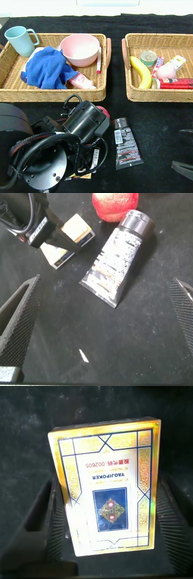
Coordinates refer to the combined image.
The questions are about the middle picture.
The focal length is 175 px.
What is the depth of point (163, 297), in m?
0.220
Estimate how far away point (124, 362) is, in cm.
21.4
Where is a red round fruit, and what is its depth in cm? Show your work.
Location: (116, 205)
Edges: (94, 207), (136, 207)
Apparent size = 136 - 94 = 42 px
Real size ≈ 6.5 cm
Depth = focal length × real size / apparent size = 175 × 6.5 / 42 = 27.1 cm
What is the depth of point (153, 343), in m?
0.206
